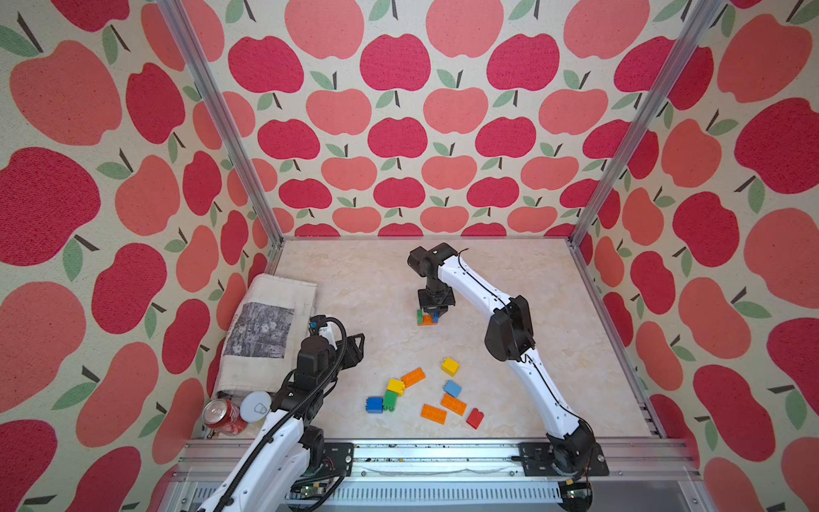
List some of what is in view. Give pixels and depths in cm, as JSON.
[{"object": "orange lego plate", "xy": [449, 402], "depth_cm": 83.4}, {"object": "green lego brick", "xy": [390, 397], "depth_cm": 83.2}, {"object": "blue lego brick", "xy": [373, 405], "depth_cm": 81.4}, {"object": "orange lego plate", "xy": [415, 377], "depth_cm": 88.0}, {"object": "yellow lego brick", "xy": [397, 386], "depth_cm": 84.4}, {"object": "orange lego plate bottom", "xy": [434, 415], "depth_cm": 81.2}]
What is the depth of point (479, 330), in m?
0.981
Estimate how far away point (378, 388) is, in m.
0.870
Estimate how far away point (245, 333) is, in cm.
88.6
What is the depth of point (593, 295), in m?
1.101
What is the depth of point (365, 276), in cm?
113.2
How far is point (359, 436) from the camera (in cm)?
78.6
